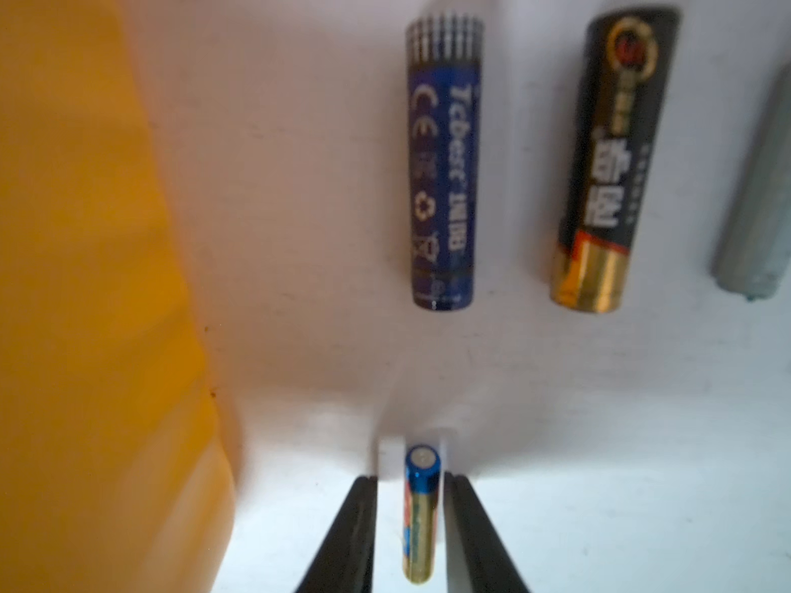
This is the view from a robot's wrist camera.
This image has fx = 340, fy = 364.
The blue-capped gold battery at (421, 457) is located 0.4 inches from the end effector's fingertips.
